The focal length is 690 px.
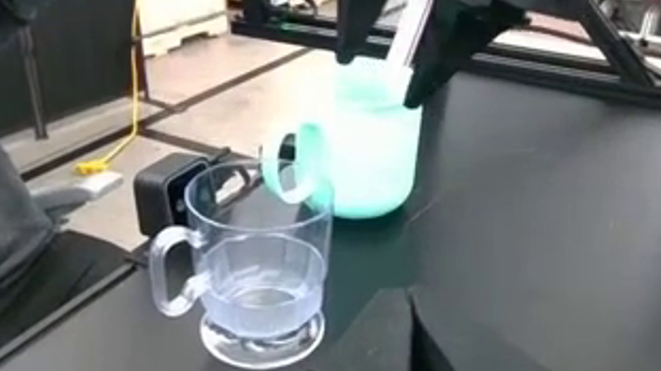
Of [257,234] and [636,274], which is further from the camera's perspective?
[636,274]

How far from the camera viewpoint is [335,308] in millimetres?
391

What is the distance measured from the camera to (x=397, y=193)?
18.60 inches

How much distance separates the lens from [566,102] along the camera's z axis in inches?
26.74

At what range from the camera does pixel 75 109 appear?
2721 millimetres

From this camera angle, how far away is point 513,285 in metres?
0.41

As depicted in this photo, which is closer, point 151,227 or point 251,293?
point 251,293

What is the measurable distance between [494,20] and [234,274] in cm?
19.6

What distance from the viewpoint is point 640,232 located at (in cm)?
46.9

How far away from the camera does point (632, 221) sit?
48.0 centimetres

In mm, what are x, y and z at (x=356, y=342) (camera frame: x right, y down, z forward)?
(3, 19, 83)

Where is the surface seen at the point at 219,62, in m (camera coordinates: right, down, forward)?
(-0.538, -0.594, 3.338)

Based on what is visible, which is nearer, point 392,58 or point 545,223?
point 545,223

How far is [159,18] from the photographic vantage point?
3181 mm

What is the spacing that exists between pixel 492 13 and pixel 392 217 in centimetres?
16.7

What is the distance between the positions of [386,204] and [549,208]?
12.3cm

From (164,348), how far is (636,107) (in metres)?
0.52

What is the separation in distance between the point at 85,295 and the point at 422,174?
266 millimetres

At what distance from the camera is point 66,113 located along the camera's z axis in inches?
106.11

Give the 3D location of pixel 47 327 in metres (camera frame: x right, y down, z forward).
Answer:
(-0.154, 0.078, 0.373)

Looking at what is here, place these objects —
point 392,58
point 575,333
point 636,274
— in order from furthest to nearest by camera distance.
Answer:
point 392,58 → point 636,274 → point 575,333

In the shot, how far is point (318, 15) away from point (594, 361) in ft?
1.99

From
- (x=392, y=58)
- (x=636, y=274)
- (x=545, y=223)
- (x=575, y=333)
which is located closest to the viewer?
(x=575, y=333)
